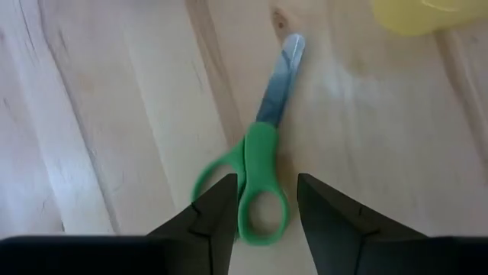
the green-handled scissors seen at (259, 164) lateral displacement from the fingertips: Left: 0.3 cm.
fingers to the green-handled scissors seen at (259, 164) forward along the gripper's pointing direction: 2.3 cm.
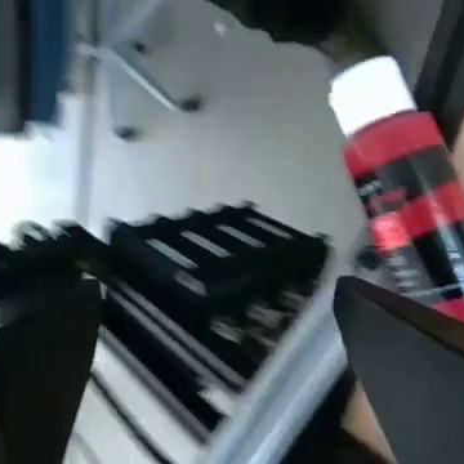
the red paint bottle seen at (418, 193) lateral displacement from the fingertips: Right: 7.0 cm.
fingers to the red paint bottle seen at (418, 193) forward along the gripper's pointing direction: 4.5 cm.
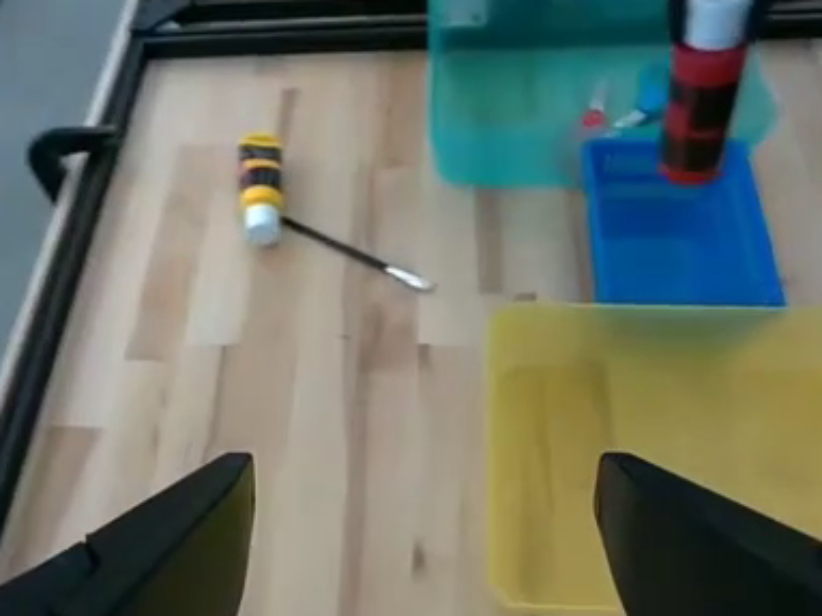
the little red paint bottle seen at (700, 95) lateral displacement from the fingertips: Right: 14.8 cm.
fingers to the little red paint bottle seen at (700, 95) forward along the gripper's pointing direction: 25.6 cm.
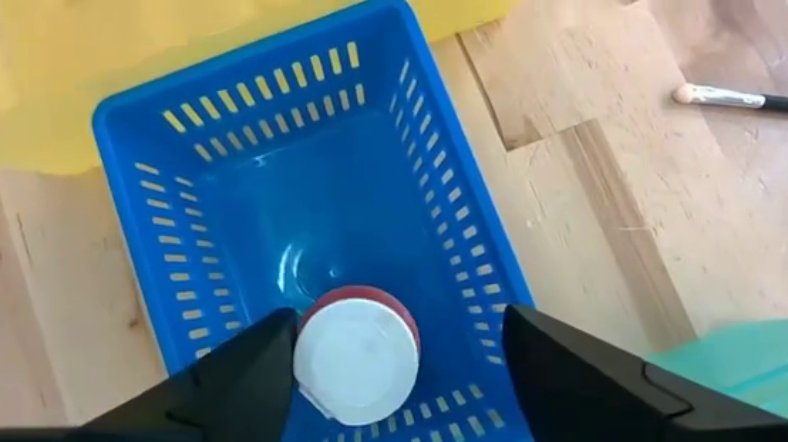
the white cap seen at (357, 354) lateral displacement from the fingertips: Left: 1.3 cm.
